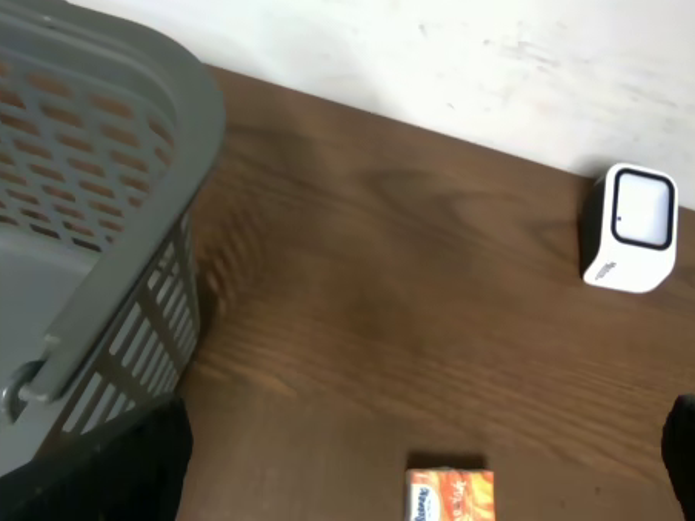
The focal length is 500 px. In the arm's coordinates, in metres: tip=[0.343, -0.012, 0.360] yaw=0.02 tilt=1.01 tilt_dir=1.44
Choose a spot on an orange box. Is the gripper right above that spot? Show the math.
Orange box: at (452, 495)
Where the gripper would land: (314, 511)
Gap right in the picture ~ 0.107 m
Gap up in the picture ~ 0.012 m
Picture right, in the arm's axes = (cos(yaw), sin(yaw)) = (cos(0.02), sin(0.02)) = (1.000, 0.020)
Picture up, in the arm's axes = (-sin(yaw), cos(yaw)) = (-0.020, 1.000)
Move = gap right * picture right + gap up * picture up = 0.107 * (1.000, 0.020) + 0.012 * (-0.020, 1.000) = (0.107, 0.014) m
New position = tip + move = (0.343, -0.012) + (0.107, 0.014) = (0.450, 0.002) m
Length of the move = sqrt(0.107**2 + 0.014**2) = 0.108 m
Lined up (within 0.02 m)? 0.108 >= 0.02, so no
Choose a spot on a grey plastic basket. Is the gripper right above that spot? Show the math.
Grey plastic basket: at (76, 114)
Where the gripper would land: (314, 511)
Gap right in the picture ~ -0.183 m
Gap up in the picture ~ 0.207 m
Picture right, in the arm's axes = (cos(yaw), sin(yaw)) = (cos(0.02), sin(0.02)) = (1.000, 0.020)
Picture up, in the arm's axes = (-sin(yaw), cos(yaw)) = (-0.020, 1.000)
Move = gap right * picture right + gap up * picture up = -0.183 * (1.000, 0.020) + 0.207 * (-0.020, 1.000) = (-0.187, 0.203) m
New position = tip + move = (0.343, -0.012) + (-0.187, 0.203) = (0.156, 0.191) m
Length of the move = sqrt((-0.187)**2 + 0.203**2) = 0.276 m
Lined up (within 0.02 m)? 0.276 >= 0.02, so no
